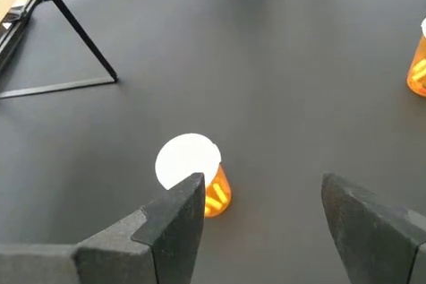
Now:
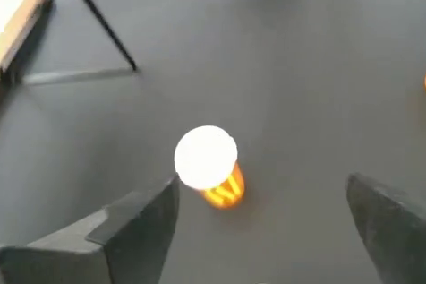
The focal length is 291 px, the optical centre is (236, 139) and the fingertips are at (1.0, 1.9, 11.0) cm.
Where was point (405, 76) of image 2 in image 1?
[386, 75]
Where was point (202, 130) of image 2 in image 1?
[184, 137]
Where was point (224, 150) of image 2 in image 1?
[207, 157]
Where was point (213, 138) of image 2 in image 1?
[196, 145]
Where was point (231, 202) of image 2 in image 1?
[218, 210]
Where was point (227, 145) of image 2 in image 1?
[211, 152]
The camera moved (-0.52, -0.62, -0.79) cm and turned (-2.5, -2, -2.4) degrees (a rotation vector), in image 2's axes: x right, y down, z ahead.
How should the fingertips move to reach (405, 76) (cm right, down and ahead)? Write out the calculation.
Same point in image 1: (386, 75)
Lens distortion: small
With the camera's turn undone = (386, 75) rotated by (2.5, 2, 2.4) degrees = (404, 67)
Parallax in y = 67 − 76 = -9 px, too small to triangulate
Depth ≈ 28.7 cm
Right of the camera ≈ 16.9 cm
Down from the camera ≈ -6.3 cm
From the fingertips = (right, down, depth) − fingertips = (16.9, -6.3, 28.7) − (1.0, 1.9, 11.0) = (15.9, -8.2, 17.7) cm
Would the fingertips close on that exact spot? no
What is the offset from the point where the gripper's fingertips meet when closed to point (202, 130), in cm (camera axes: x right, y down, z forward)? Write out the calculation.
Same point in image 1: (184, 137)
Lens distortion: small
With the camera's turn undone = (184, 137) rotated by (2.5, 2, 2.4) degrees = (195, 122)
Parallax in y = 122 − 130 = -8 px, too small to triangulate
Depth ≈ 22.4 cm
Right of the camera = (x − centre x) × depth / focal length = (202 − 236) × 22.4 / 291 = -2.6 cm
Down from the camera = (y − centre y) × depth / focal length = (130 − 139) × 22.4 / 291 = -0.7 cm
From the fingertips = (right, down, depth) − fingertips = (-2.6, -0.7, 22.4) − (1.0, 1.9, 11.0) = (-3.6, -2.6, 11.4) cm
Would the fingertips close on that exact spot? no
